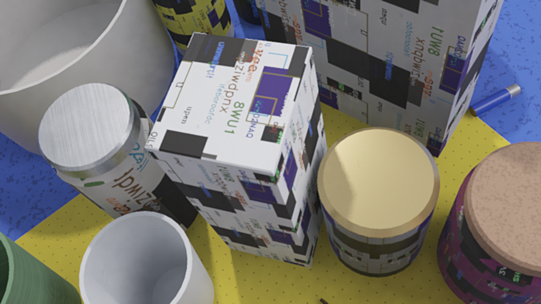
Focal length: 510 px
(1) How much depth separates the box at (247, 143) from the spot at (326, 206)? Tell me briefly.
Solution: By about 0.061 meters.
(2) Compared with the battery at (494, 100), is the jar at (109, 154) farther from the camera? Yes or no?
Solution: No.
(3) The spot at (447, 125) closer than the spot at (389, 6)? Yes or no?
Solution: No.
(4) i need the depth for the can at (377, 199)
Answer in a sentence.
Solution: Its depth is about 0.306 meters.
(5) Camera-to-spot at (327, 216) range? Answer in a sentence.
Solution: It's about 0.321 meters away.
